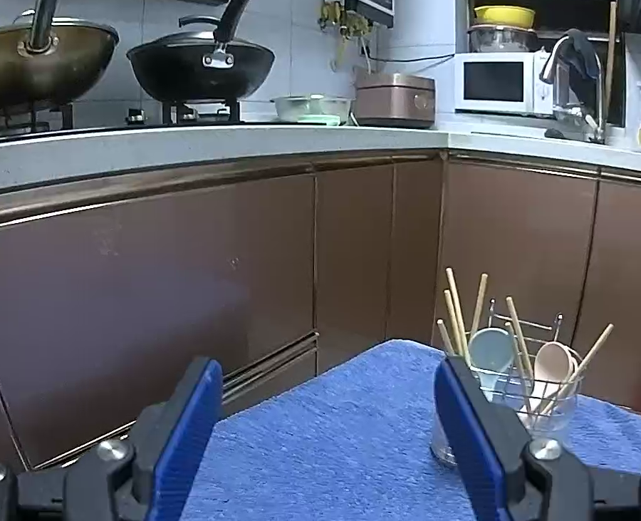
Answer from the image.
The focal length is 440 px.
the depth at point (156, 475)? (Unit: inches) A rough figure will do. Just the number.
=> 3
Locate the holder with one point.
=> (539, 413)
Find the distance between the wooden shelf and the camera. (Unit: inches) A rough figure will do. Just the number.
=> No wooden shelf in view.
